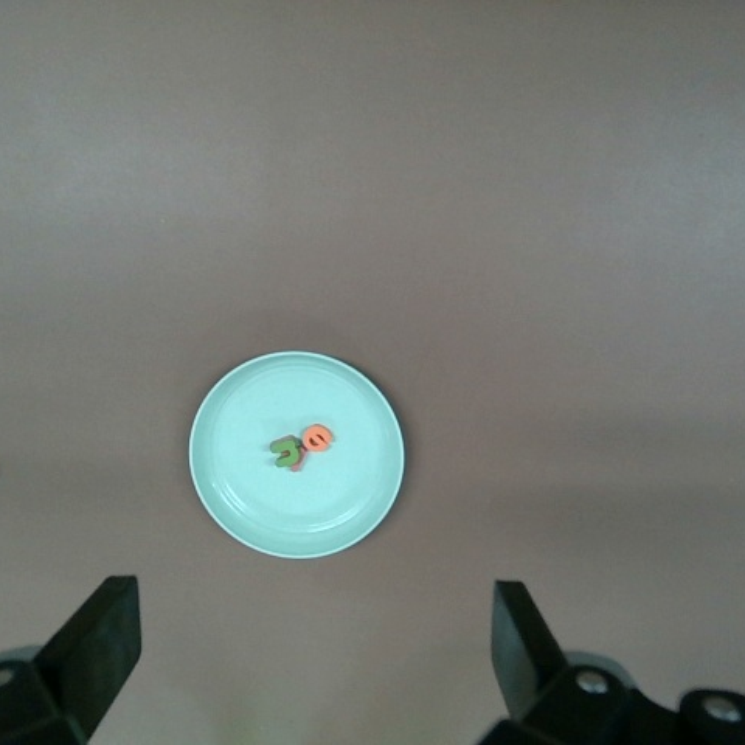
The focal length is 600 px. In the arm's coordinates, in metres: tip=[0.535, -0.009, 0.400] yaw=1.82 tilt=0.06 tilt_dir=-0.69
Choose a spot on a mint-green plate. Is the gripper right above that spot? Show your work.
Mint-green plate: pixel (306, 512)
Where the gripper would land: (365, 377)
Gap right in the picture ≈ -0.060 m
Gap up in the picture ≈ -0.137 m
Picture right, in the arm's axes = (cos(yaw), sin(yaw)) = (cos(1.82), sin(1.82)) = (-0.247, 0.969)
Picture up, in the arm's axes = (-sin(yaw), cos(yaw)) = (-0.969, -0.247)
Move = gap right × picture right + gap up × picture up = -0.060 × (-0.247, 0.969) + (-0.137) × (-0.969, -0.247) = (0.148, -0.024) m
Goal = tip + move = (0.535, -0.009) + (0.148, -0.024) = (0.683, -0.033) m
Distance to move = √(0.148² + (-0.024)²) = 0.150 m
Lined up (within 0.02 m)? 0.150 ≥ 0.02, so no
